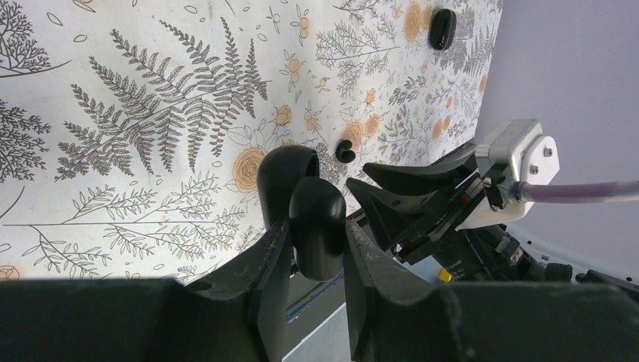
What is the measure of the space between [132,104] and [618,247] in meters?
0.905

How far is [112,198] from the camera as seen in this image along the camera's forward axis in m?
0.206

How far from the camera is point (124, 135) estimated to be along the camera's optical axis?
201 mm

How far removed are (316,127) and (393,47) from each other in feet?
0.517

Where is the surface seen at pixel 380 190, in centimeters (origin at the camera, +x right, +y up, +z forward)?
(5.4, -0.5, 29.5)

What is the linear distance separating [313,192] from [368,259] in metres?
0.038

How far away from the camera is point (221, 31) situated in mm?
227

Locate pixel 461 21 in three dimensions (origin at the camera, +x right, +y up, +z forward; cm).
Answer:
(22.8, 26.4, 52.0)

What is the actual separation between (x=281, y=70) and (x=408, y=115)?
0.851ft

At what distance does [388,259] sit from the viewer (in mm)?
95

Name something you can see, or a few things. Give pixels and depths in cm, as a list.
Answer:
- black charging case (442, 29): 44.7 cm

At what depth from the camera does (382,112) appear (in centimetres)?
42.3

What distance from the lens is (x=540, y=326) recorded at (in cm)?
3.1

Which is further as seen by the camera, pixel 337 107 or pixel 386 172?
pixel 337 107

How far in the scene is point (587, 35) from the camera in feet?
1.951

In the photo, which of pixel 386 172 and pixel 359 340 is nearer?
pixel 359 340

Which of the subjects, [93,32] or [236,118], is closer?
[93,32]

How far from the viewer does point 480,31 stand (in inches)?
23.46
